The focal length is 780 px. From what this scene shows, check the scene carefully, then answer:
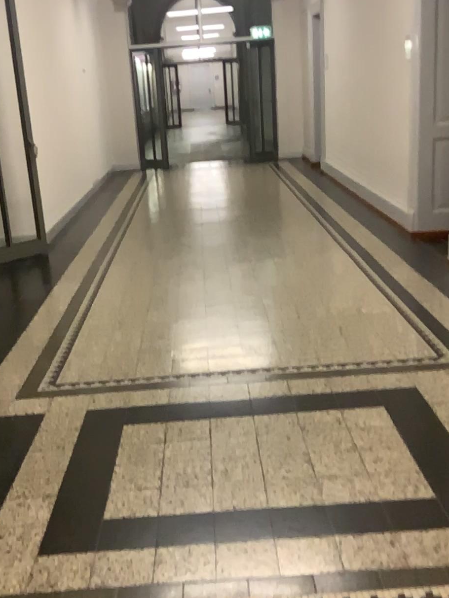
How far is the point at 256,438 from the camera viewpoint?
3475mm

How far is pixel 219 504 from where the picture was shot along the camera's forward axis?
2931 millimetres

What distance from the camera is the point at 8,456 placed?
3.43 metres

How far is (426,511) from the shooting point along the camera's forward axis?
281 cm

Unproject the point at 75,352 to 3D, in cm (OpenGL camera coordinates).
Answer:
(-90, -33, -472)

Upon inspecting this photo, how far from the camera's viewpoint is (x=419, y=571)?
247 centimetres

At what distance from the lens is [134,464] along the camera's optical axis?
328 cm

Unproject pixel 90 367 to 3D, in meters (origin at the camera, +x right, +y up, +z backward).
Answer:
(-0.77, -0.39, -4.46)

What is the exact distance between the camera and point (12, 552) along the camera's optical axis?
106 inches

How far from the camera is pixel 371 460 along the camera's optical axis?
3.21 m

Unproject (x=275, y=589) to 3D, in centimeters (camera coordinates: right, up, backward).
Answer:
(16, -90, -241)

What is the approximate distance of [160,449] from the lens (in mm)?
3406
